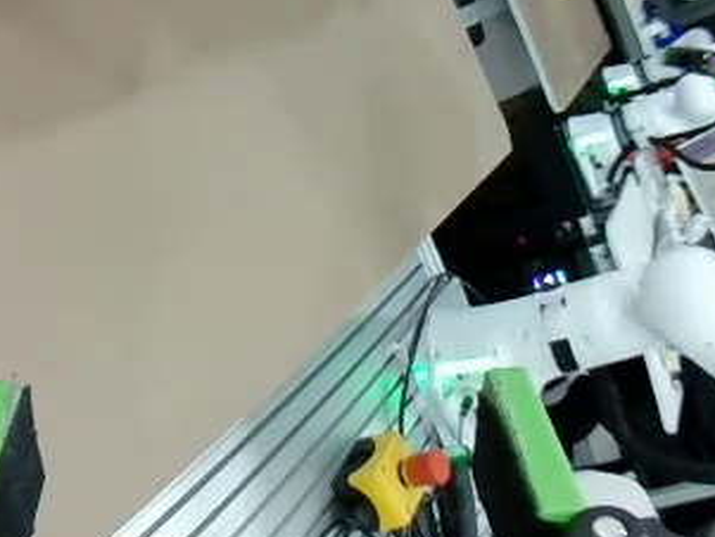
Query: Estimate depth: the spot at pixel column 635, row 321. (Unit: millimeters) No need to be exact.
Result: 1002 millimetres
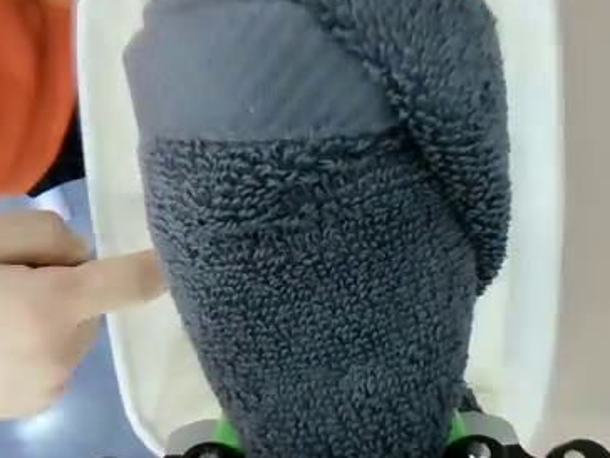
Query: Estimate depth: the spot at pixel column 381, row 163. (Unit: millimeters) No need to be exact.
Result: 84 millimetres
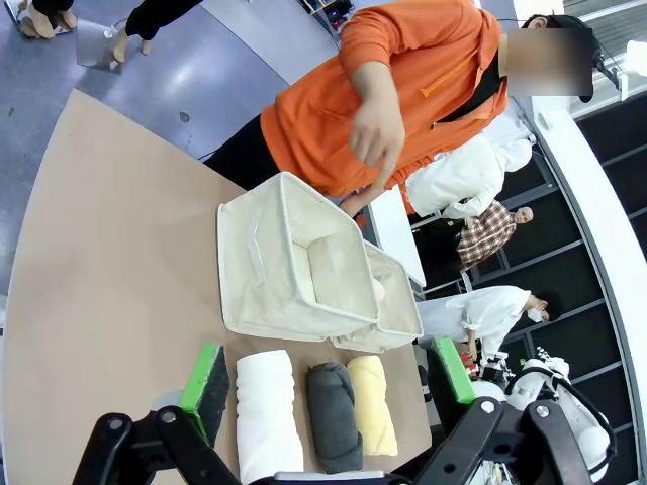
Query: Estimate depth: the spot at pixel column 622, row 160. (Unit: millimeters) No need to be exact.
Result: 3042 millimetres
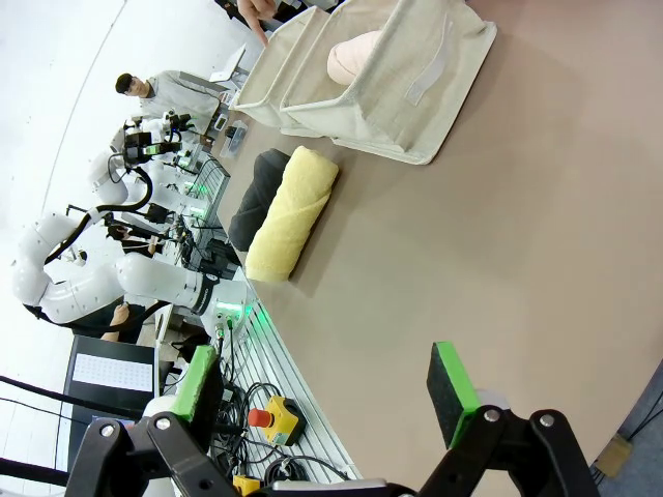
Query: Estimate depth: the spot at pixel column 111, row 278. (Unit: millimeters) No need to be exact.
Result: 876 millimetres
